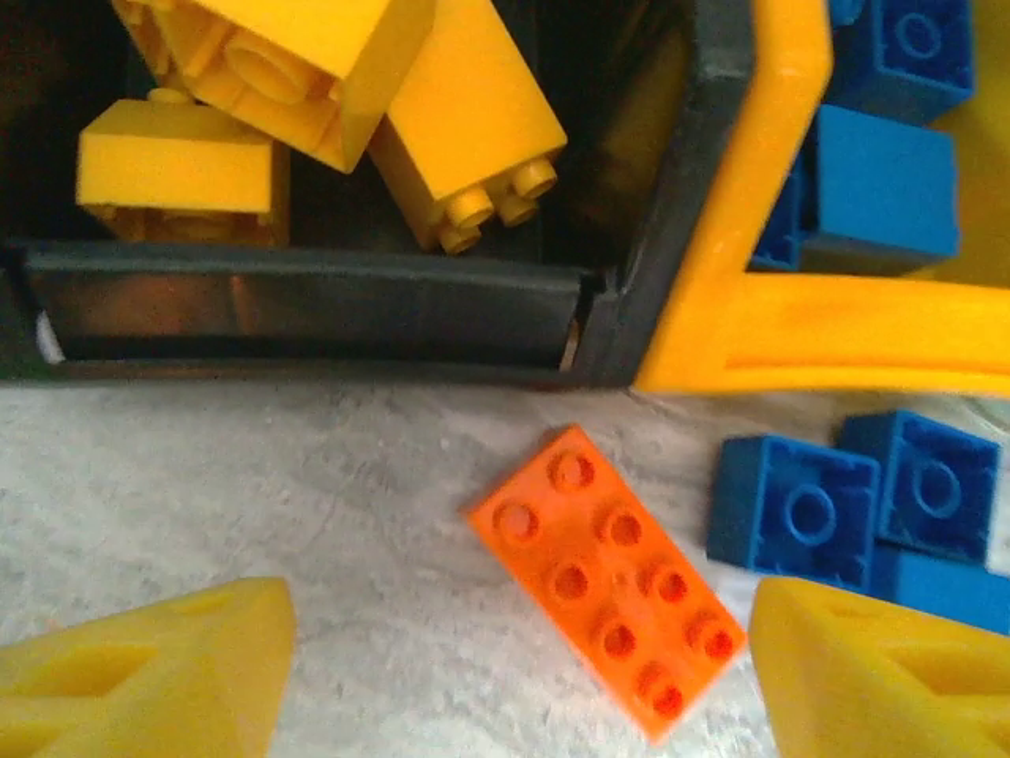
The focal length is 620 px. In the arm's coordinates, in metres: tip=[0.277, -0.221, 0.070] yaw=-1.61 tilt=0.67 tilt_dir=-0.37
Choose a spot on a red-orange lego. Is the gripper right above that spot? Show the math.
Red-orange lego: at (608, 577)
Where the gripper would land: (463, 571)
Gap right in the picture ≈ 0.028 m
Gap up in the picture ≈ 0.000 m
Picture right, in the arm's axes = (cos(yaw), sin(yaw)) = (cos(-1.61), sin(-1.61)) = (-0.039, -0.999)
Picture up, in the arm's axes = (-sin(yaw), cos(yaw)) = (0.999, -0.039)
Move = gap right * picture right + gap up * picture up = 0.028 * (-0.039, -0.999) + 0.000 * (0.999, -0.039) = (-0.001, -0.028) m
New position = tip + move = (0.277, -0.221) + (-0.001, -0.028) = (0.276, -0.249) m
Length of the move = sqrt((-0.001)^2 + (-0.028)^2) = 0.028 m
Lined up (within 0.02 m)? 0.028 >= 0.02, so no
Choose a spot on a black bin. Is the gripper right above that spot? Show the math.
Black bin: at (302, 302)
Where the gripper would land: (463, 571)
Gap right in the picture ≈ -0.036 m
Gap up in the picture ≈ 0.050 m
Picture right, in the arm's axes = (cos(yaw), sin(yaw)) = (cos(-1.61), sin(-1.61)) = (-0.039, -0.999)
Picture up, in the arm's axes = (-sin(yaw), cos(yaw)) = (0.999, -0.039)
Move = gap right * picture right + gap up * picture up = -0.036 * (-0.039, -0.999) + 0.050 * (0.999, -0.039) = (0.051, 0.034) m
New position = tip + move = (0.277, -0.221) + (0.051, 0.034) = (0.328, -0.187) m
Length of the move = sqrt(0.051^2 + 0.034^2) = 0.061 m
Lined up (within 0.02 m)? 0.061 >= 0.02, so no
